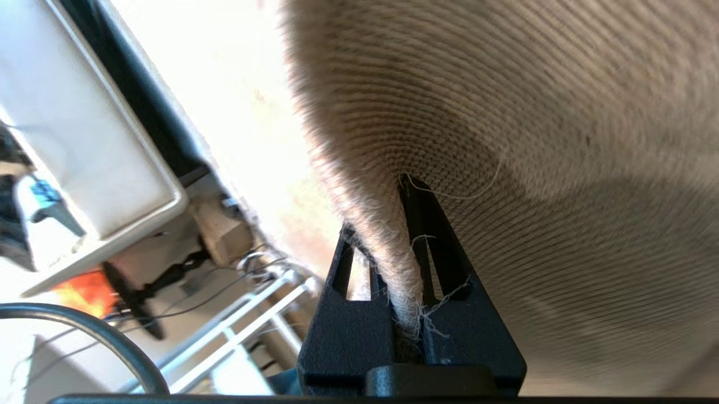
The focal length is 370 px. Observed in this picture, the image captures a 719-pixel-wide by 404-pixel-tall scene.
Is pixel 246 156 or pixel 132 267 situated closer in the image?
pixel 246 156

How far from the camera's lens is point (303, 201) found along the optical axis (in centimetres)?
72.0

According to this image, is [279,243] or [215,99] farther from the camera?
[279,243]

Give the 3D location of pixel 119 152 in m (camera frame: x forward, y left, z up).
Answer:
(1.140, 0.750, 0.180)

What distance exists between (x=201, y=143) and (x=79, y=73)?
0.406 metres

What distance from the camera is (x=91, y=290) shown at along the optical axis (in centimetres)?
152.6

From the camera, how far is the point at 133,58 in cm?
130.7

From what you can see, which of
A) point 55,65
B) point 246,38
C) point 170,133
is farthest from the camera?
point 170,133

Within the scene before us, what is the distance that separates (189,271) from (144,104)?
30.55 inches

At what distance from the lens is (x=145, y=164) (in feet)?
3.857

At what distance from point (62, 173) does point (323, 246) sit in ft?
2.787

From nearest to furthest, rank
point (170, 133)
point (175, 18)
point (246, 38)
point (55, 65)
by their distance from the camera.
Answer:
point (246, 38), point (175, 18), point (55, 65), point (170, 133)

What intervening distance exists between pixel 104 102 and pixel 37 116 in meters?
0.172

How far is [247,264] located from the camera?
130.7cm

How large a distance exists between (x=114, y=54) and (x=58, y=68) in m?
0.358

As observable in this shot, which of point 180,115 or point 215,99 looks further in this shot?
point 180,115

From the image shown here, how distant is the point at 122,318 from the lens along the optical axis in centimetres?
153.5

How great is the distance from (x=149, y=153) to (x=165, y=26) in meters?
0.538

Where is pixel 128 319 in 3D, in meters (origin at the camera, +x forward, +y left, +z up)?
(1.541, 0.976, -0.465)

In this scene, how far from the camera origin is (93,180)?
109.3 centimetres

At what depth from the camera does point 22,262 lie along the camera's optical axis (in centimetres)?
139.1

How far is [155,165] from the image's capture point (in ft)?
3.911

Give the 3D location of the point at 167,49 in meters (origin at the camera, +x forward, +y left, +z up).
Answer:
(0.860, 0.454, 0.383)
